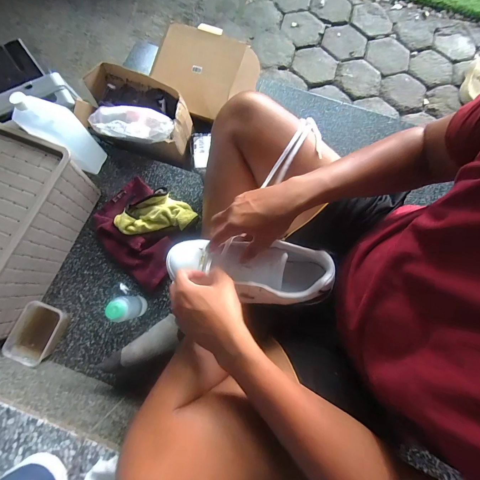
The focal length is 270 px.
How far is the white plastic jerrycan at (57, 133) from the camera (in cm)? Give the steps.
Edge pixels: (10, 95), (105, 160)
Physical size across the line of sight ≈ 25.7 cm
Size in pixels = √((105 - 10)² + (160 - 95)²) = 115 px
Depth = focal length × physical size / size in pixels = 270 × 25.7 / 115 = 60.3 cm
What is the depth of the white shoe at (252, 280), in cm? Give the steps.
Edge pixels: (166, 269), (335, 273)
Physical size across the line of sight ≈ 28.8 cm
Size in pixels = √((335 - 166)² + (273 - 269)²) = 169 px
Depth = focal length × physical size / size in pixels = 270 × 28.8 / 169 = 46.0 cm
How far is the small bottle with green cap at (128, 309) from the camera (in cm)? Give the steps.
Edge pixels: (104, 313), (147, 303)
Physical size across the line of sight ≈ 8.8 cm
Size in pixels = √((147 - 104)² + (313 - 303)²) = 44 px
Depth = focal length × physical size / size in pixels = 270 × 8.8 / 44 = 54.0 cm
